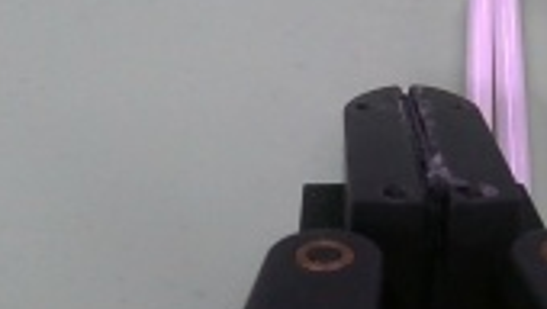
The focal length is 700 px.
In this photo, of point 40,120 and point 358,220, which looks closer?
point 358,220

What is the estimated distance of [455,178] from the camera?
0.253 ft

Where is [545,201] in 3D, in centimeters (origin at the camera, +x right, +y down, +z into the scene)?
(4.1, 0.7, 10.0)

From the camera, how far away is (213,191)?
0.402 feet

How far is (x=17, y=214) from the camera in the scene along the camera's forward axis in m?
0.138

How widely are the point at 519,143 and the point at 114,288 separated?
0.072 metres

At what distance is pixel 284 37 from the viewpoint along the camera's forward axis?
12.7 cm

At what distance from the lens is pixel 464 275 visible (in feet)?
0.247

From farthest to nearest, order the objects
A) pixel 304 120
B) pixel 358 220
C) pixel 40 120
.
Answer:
pixel 40 120
pixel 304 120
pixel 358 220

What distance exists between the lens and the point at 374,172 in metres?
0.082

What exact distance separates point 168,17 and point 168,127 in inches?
0.89

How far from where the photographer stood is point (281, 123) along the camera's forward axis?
0.121 meters

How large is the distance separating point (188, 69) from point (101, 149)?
22mm

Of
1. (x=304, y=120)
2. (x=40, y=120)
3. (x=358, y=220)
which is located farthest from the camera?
(x=40, y=120)

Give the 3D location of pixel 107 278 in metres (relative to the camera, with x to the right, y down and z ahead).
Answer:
(-0.028, 0.022, 0.126)

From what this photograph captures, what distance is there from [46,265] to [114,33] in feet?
0.151

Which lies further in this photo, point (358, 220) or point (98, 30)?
point (98, 30)

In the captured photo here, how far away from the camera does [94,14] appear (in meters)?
0.146

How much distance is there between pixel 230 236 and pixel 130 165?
25 mm

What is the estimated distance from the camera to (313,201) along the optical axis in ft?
0.304

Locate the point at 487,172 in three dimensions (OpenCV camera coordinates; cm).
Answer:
(2.5, 0.2, 7.8)

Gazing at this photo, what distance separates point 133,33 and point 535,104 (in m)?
0.078
